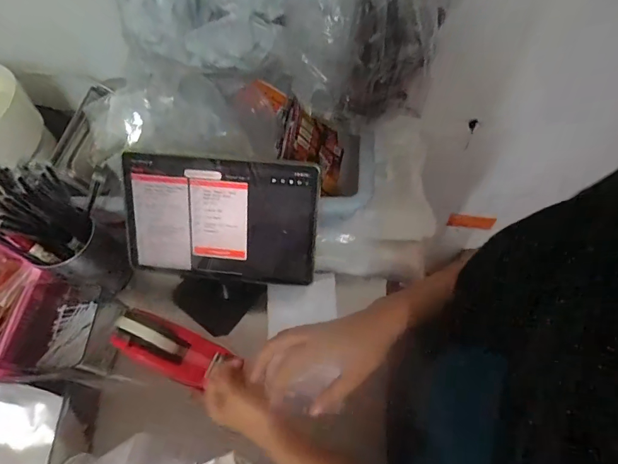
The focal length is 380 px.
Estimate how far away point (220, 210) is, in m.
0.494
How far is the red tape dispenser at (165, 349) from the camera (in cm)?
48.1
